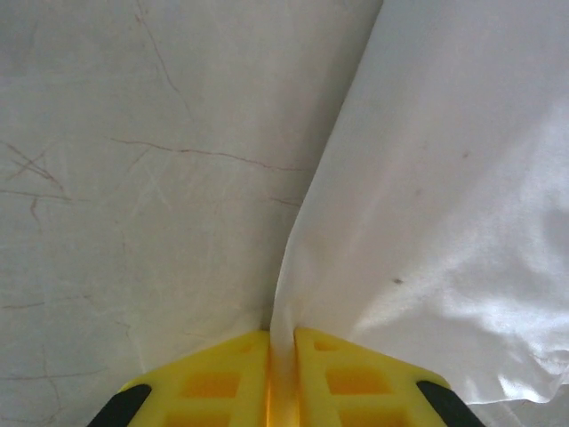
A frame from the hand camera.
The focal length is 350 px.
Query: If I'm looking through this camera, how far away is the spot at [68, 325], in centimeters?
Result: 6.9 centimeters.
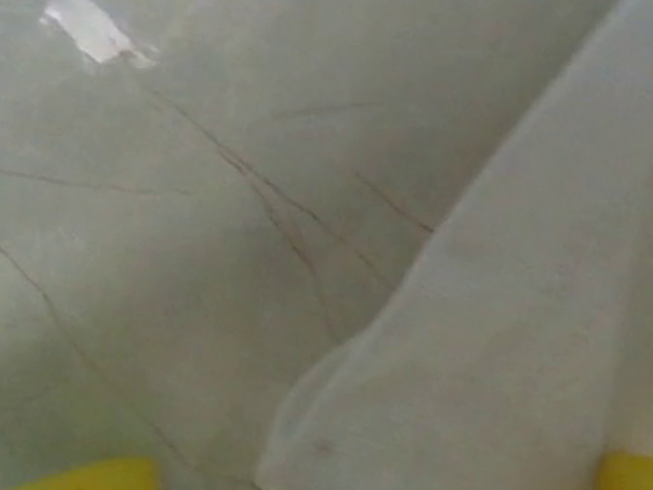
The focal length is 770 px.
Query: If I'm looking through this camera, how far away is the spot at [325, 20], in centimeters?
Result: 7.2 centimeters.
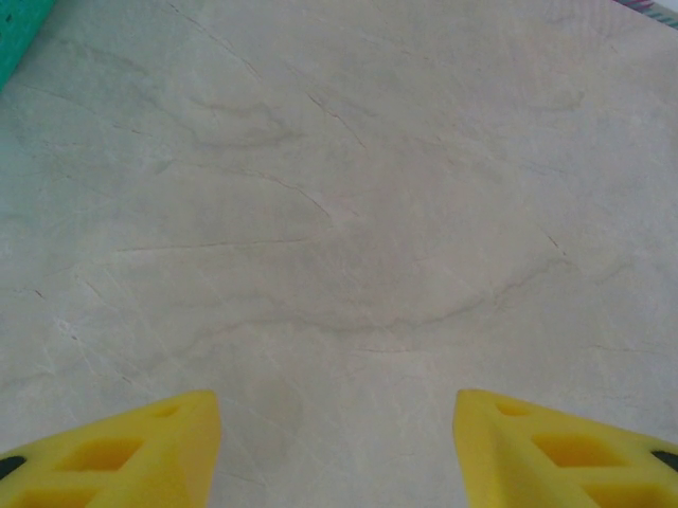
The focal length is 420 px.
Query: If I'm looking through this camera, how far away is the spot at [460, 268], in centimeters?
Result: 26.5 centimeters.
